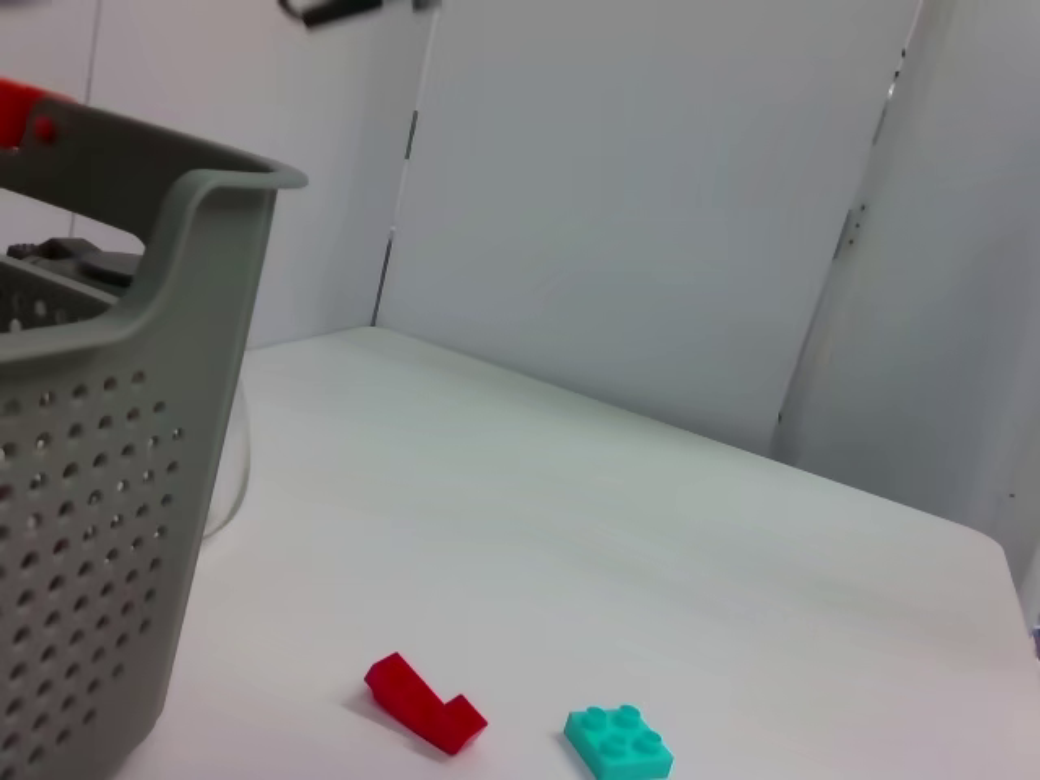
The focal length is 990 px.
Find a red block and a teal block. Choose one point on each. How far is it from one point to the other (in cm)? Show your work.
Red block: at (452, 723), depth ≈ 37.2 cm
Teal block: at (619, 748), depth ≈ 37.9 cm
Difference in the image plane ≈ 6.4 cm
Depth difference = 37.9 - 37.2 = 0.7 cm
Distance = sqrt(difference in the image plane^2 + depth difference^2) = sqrt(6.4^2 + 0.7^2) = 6.4 cm
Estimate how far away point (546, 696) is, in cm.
42.5
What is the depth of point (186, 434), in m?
0.283
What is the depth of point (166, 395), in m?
0.268
